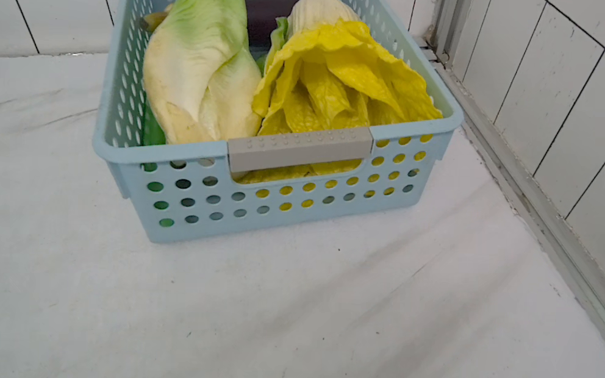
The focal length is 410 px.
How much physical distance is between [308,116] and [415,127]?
7.8cm

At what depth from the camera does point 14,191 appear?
1.007 ft

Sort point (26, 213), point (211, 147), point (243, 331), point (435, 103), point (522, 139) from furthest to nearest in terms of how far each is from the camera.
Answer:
1. point (522, 139)
2. point (26, 213)
3. point (435, 103)
4. point (243, 331)
5. point (211, 147)

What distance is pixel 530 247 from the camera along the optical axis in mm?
288

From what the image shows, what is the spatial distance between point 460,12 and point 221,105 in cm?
35.3

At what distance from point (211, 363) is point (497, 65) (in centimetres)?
40.3

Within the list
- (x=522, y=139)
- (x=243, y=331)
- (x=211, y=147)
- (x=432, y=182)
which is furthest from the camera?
(x=522, y=139)

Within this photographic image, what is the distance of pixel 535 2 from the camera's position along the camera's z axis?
1.210ft

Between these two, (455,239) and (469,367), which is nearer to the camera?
(469,367)

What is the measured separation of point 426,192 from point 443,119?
8.8 centimetres

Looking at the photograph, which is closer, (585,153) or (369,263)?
(369,263)

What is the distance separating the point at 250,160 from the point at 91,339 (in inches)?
4.90

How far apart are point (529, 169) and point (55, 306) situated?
0.415 metres

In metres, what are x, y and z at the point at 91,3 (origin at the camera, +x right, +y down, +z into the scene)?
(-0.210, -0.175, 0.440)

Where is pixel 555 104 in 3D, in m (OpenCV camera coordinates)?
(0.238, -0.074, 0.360)

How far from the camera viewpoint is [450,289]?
0.866ft

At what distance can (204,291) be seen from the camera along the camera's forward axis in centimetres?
25.7

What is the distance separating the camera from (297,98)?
0.277 m

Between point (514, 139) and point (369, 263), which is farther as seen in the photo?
point (514, 139)

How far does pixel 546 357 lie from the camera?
0.234 m

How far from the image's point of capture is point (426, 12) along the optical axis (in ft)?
1.639

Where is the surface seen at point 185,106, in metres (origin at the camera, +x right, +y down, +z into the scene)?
(-0.068, -0.046, 0.255)

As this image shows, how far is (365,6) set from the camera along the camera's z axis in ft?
1.248
